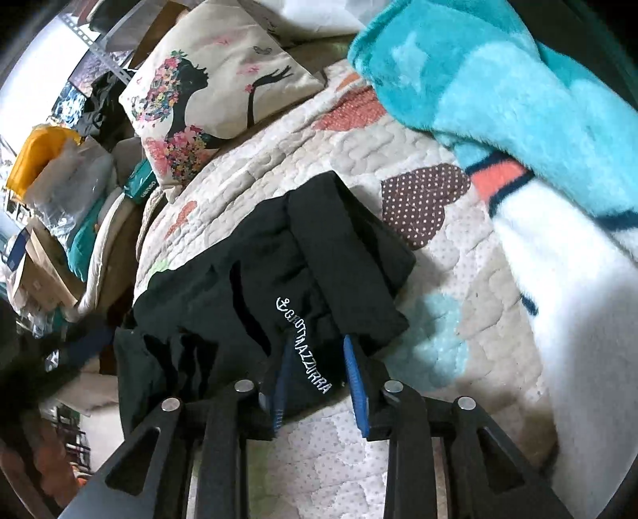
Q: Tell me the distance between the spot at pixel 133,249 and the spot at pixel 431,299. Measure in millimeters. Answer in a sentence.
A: They're about 683 millimeters apart.
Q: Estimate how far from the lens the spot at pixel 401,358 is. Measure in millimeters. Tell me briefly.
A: Estimated at 128 millimeters.
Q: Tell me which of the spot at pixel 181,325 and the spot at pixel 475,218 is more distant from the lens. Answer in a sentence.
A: My answer is the spot at pixel 181,325.
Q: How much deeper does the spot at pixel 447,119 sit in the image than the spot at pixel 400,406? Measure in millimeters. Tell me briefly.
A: Just about 50 millimeters.
